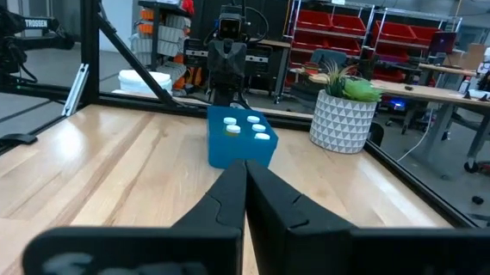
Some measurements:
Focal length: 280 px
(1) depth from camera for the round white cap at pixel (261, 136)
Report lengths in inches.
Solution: around 19.9 inches
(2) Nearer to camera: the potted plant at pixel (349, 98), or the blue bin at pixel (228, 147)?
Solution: the blue bin
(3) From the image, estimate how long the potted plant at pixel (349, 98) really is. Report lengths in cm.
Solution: around 17.6 centimetres
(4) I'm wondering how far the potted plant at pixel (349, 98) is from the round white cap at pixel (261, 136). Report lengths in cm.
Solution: around 25.9 centimetres
